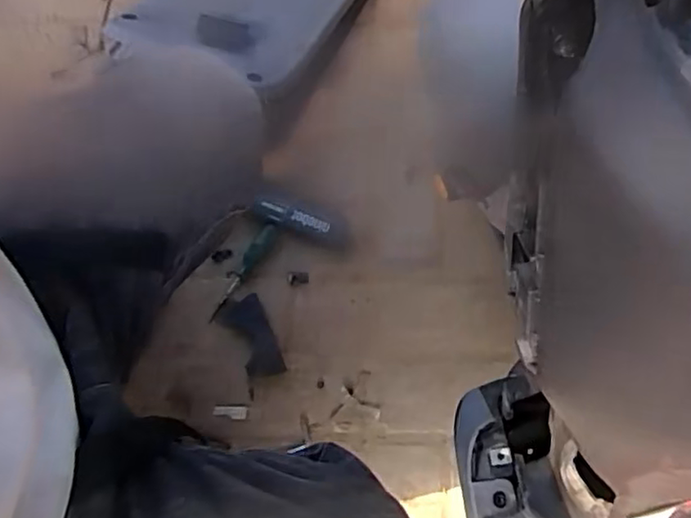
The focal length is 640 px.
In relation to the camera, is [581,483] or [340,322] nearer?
[581,483]

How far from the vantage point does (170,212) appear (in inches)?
33.60

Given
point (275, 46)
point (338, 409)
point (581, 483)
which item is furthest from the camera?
point (275, 46)

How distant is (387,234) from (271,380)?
0.236 m

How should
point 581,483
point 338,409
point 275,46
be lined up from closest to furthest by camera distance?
point 581,483 → point 338,409 → point 275,46

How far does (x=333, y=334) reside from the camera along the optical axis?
31.90 inches

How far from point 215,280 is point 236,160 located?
0.166 meters

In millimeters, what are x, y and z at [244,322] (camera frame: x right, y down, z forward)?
(-127, 81, 818)

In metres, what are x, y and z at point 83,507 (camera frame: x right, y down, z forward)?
(-0.166, 0.158, 0.414)

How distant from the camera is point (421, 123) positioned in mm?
859

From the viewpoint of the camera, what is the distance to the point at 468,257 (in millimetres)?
822

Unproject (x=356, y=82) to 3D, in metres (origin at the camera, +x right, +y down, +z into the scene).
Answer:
(0.016, -0.254, 0.912)

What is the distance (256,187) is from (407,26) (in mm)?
320

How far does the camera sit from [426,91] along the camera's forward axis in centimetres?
86.4

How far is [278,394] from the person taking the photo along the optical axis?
0.788m

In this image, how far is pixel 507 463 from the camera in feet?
1.587

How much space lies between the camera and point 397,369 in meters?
0.784

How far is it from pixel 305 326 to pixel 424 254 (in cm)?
18.0

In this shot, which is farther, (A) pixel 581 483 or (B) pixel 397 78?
(B) pixel 397 78

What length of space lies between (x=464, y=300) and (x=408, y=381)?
12.8cm

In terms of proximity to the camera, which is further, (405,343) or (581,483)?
(405,343)

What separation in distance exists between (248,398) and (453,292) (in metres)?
0.289

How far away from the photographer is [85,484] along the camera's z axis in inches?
16.71
